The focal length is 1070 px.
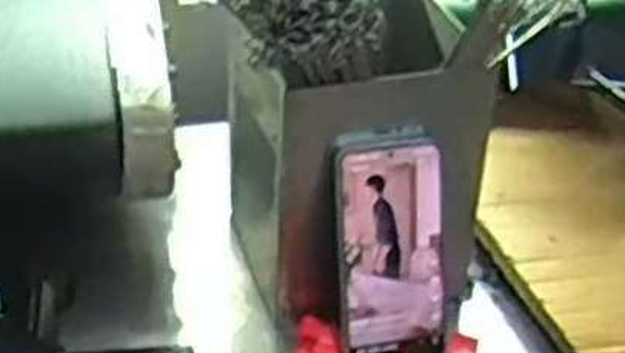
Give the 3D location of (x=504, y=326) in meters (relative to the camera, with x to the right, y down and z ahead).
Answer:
(0.143, 0.112, 0.807)

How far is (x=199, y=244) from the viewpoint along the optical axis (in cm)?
101.1

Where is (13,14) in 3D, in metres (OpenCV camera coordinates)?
(-0.249, -0.135, 0.885)

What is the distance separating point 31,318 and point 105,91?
0.586 ft

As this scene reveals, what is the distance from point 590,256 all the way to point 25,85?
1.528 feet

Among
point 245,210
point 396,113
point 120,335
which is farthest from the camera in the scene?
point 245,210

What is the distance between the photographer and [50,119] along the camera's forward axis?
809 mm

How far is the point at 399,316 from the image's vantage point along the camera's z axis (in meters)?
0.74

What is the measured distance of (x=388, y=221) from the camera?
0.73m

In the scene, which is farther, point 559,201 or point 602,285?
point 559,201

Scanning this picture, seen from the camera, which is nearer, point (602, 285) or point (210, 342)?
point (602, 285)

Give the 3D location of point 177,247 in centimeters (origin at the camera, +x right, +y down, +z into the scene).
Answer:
(-13.1, 6.9, 104.0)

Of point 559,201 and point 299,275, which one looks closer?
point 299,275

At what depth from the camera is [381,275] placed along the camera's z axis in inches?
28.92

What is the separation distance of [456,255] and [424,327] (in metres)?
0.12

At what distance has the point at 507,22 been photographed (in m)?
0.67

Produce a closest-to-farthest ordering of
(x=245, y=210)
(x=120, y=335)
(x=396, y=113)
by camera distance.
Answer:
(x=396, y=113)
(x=120, y=335)
(x=245, y=210)

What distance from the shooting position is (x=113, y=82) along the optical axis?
82.5 centimetres

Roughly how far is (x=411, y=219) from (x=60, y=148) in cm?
26.9

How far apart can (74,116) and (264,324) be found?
0.21m

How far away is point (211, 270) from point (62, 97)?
24.9cm

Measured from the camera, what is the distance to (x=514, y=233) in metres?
0.86

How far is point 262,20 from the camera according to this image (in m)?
0.62
